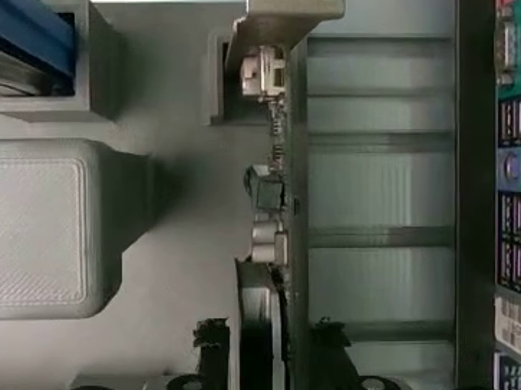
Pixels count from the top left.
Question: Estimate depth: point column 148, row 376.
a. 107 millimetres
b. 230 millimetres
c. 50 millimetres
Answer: b.

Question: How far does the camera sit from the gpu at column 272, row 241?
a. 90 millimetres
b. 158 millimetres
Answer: b.

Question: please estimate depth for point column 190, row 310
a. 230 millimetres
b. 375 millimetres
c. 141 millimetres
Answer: a.

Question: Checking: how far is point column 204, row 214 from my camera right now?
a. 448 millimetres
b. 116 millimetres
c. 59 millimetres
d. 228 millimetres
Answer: d.

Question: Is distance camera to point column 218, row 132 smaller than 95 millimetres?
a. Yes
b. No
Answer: b.

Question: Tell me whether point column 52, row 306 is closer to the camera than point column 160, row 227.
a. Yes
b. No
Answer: a.

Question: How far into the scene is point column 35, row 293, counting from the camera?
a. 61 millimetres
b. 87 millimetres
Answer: b.

